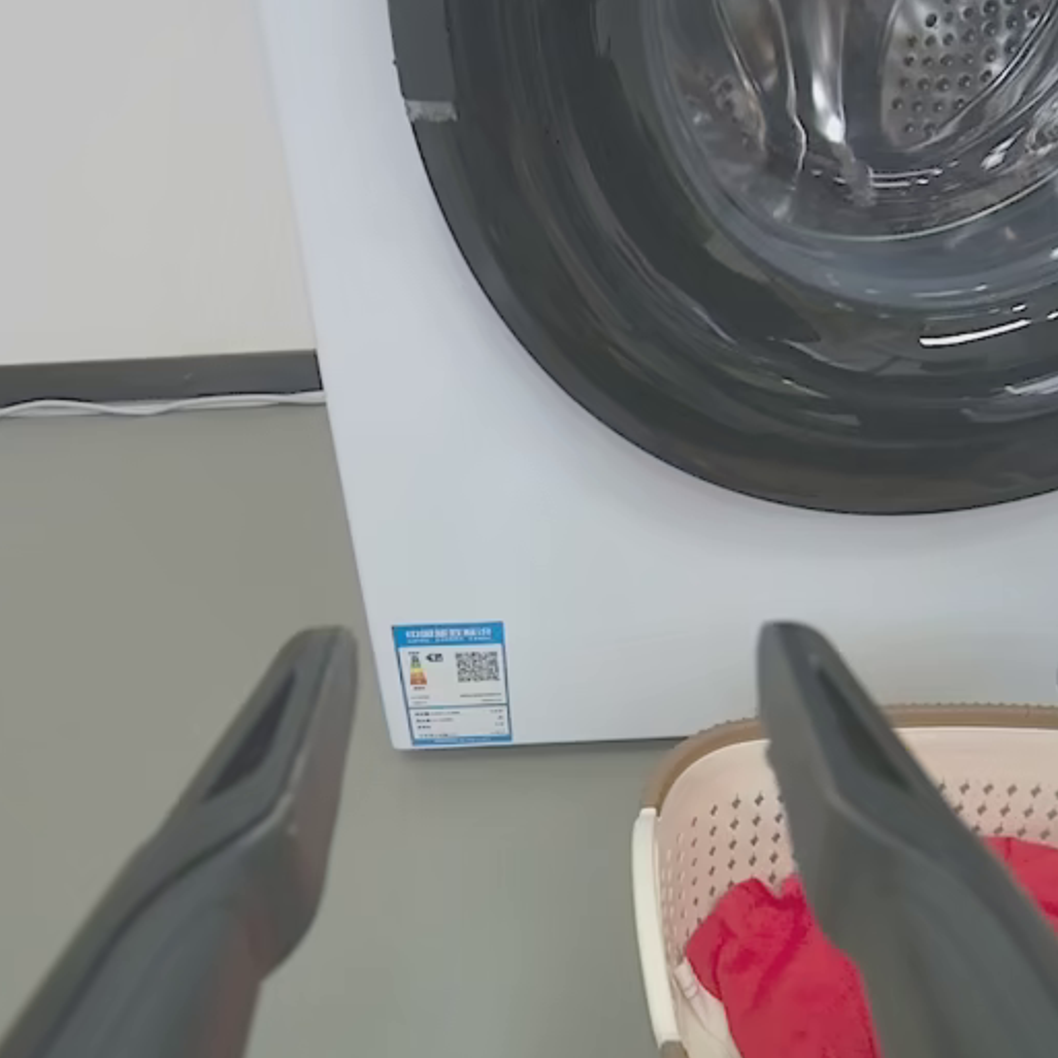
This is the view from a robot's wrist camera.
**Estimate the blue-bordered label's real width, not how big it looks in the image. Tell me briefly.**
Around 7.1cm, I'd say.

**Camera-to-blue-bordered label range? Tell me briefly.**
About 67.4cm from the camera.

